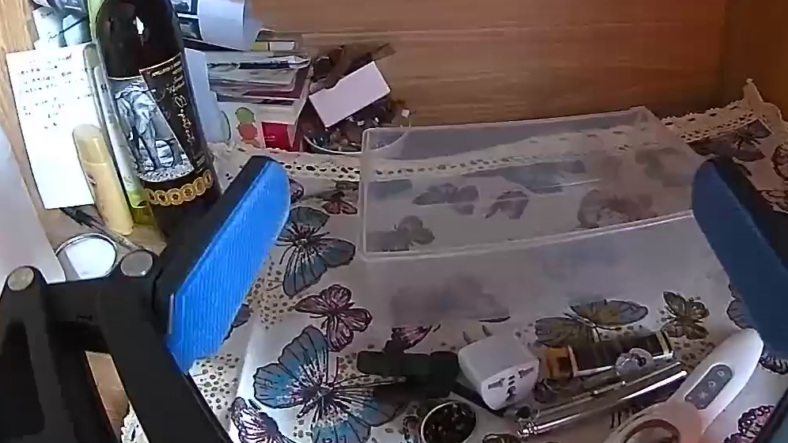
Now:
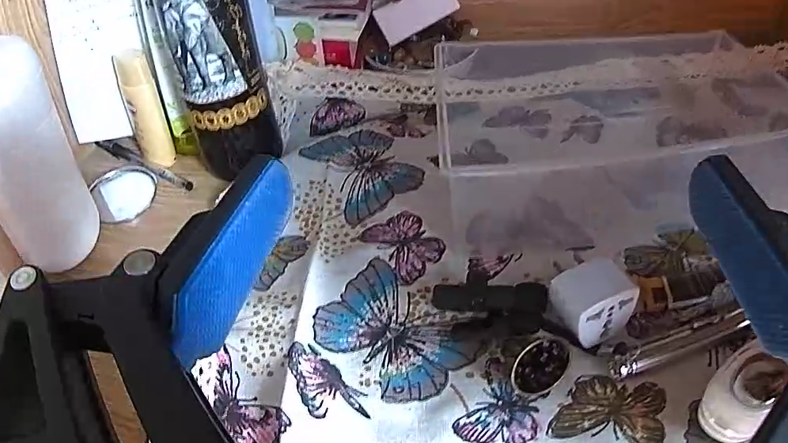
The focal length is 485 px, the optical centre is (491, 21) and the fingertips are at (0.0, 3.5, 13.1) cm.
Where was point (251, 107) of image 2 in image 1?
[198, 186]
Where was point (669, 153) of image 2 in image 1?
[587, 229]
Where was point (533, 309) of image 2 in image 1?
[447, 375]
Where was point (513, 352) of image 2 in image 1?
[424, 413]
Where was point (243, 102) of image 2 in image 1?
[190, 182]
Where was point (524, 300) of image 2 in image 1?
[438, 366]
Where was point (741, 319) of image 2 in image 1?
[642, 386]
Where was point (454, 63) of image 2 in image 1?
[385, 145]
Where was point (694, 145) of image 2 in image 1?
[614, 220]
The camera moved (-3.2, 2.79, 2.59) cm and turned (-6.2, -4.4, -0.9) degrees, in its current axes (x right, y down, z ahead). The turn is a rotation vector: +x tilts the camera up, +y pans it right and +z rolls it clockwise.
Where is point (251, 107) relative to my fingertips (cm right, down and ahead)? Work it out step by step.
Same point in image 1: (198, 186)
Lens distortion: too large to triangulate
Depth ≈ 31.3 cm
Right of the camera ≈ -17.1 cm
Down from the camera ≈ 6.2 cm
Offset = (right, down, depth) - fingertips = (-17.1, 6.2, 31.3) - (0.0, 3.5, 13.1) = (-17.1, 2.7, 18.2) cm
Would closing now pinch that exact spot? no
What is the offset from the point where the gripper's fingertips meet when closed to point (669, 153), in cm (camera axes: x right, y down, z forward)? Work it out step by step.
Same point in image 1: (587, 229)
Lens distortion: too large to triangulate
Depth ≈ 24.4 cm
Right of the camera ≈ 9.7 cm
Down from the camera ≈ 7.2 cm
Offset = (right, down, depth) - fingertips = (9.7, 7.2, 24.4) - (0.0, 3.5, 13.1) = (9.7, 3.7, 11.3) cm
Would closing now pinch that exact spot? no
